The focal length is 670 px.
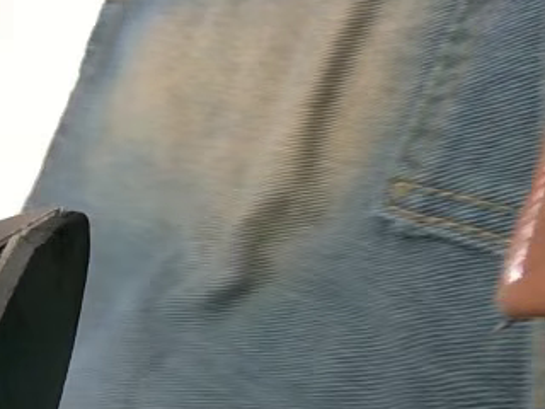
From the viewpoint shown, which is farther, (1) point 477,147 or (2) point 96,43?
(2) point 96,43

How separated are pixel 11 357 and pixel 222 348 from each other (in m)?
0.13

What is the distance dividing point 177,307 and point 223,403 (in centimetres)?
4.4

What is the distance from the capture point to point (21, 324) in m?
0.07

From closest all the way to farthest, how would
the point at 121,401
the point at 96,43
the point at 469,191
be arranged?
the point at 469,191 → the point at 121,401 → the point at 96,43

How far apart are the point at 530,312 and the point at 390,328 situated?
0.268ft

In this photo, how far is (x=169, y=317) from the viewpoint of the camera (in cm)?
22.4

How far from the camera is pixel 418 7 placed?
0.19 meters

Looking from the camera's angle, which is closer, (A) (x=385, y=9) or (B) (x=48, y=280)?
(B) (x=48, y=280)

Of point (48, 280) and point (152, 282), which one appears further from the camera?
point (152, 282)

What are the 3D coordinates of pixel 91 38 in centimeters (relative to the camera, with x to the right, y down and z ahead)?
(-10.6, -9.7, 39.1)

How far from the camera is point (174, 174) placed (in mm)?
264

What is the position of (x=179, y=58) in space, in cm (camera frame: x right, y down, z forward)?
(-4.1, -6.4, 29.5)

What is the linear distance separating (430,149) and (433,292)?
0.04 meters

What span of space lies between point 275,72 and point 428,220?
0.10m

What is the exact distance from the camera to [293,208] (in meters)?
0.20

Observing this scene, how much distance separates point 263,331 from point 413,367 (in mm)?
52

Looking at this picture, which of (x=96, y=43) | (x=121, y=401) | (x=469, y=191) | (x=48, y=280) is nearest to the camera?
(x=48, y=280)

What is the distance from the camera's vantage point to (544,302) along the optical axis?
0.08 metres

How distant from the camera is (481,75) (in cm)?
16.4

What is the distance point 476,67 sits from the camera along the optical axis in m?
0.17

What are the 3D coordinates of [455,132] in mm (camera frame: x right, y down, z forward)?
(45, -18, 165)

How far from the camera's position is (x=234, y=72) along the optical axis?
25.7 cm
